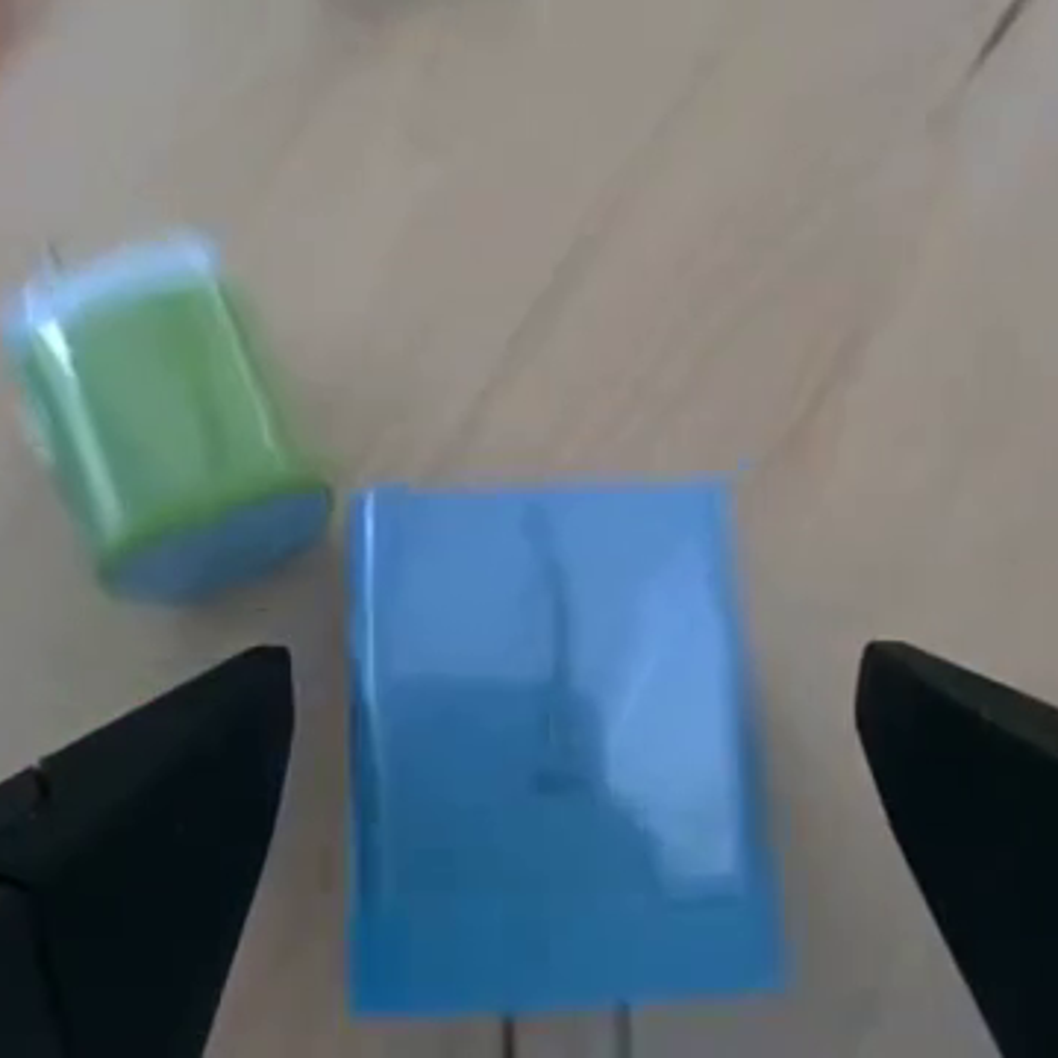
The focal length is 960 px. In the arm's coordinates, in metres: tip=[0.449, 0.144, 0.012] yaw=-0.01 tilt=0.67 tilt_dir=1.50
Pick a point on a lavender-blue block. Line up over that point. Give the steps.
Lavender-blue block: at (562, 733)
Going straight down, the gripper lands at: (591, 685)
Gap right in the picture ≈ -0.004 m
Gap up in the picture ≈ -0.006 m
Picture right, in the arm's axes = (cos(yaw), sin(yaw)) = (cos(-0.01), sin(-0.01)) = (1.000, -0.010)
Picture up, in the arm's axes = (-sin(yaw), cos(yaw)) = (0.010, 1.000)
Move = gap right × picture right + gap up × picture up = -0.004 × (1.000, -0.010) + (-0.006) × (0.010, 1.000) = (-0.004, -0.006) m
Target = tip + move = (0.449, 0.144) + (-0.004, -0.006) = (0.445, 0.138) m
Distance to move = √((-0.004)² + (-0.006)²) = 0.007 m
Lined up before moving (within 0.02 m)? 0.007 < 0.02, so yes
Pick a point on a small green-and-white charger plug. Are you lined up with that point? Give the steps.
Small green-and-white charger plug: at (166, 412)
Going straight down, the gripper lands at: (591, 685)
Gap right in the picture ≈ -0.049 m
Gap up in the picture ≈ 0.030 m
Picture right, in the arm's axes = (cos(yaw), sin(yaw)) = (cos(-0.01), sin(-0.01)) = (1.000, -0.010)
Picture up, in the arm's axes = (-sin(yaw), cos(yaw)) = (0.010, 1.000)
Move = gap right × picture right + gap up × picture up = -0.049 × (1.000, -0.010) + 0.030 × (0.010, 1.000) = (-0.049, 0.030) m
Target = tip + move = (0.449, 0.144) + (-0.049, 0.030) = (0.400, 0.174) m
Distance to move = √((-0.049)² + 0.030²) = 0.057 m
Lined up (within 0.02 m)? 0.057 ≥ 0.02, so no
